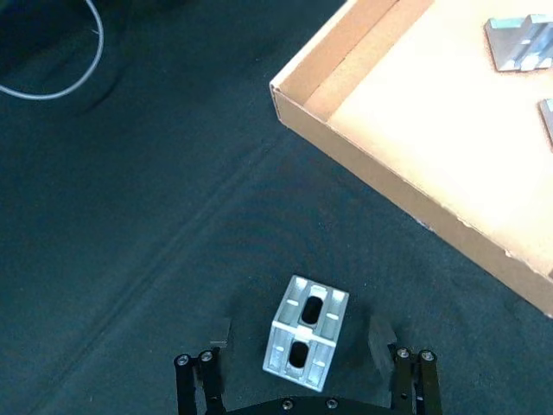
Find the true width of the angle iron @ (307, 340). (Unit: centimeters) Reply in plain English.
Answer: 3.3 centimetres wide.
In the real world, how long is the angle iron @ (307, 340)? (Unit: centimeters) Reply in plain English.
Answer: Approximately 5.4 centimetres.
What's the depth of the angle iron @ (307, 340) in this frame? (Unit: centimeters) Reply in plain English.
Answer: It's 16.7 centimetres away.
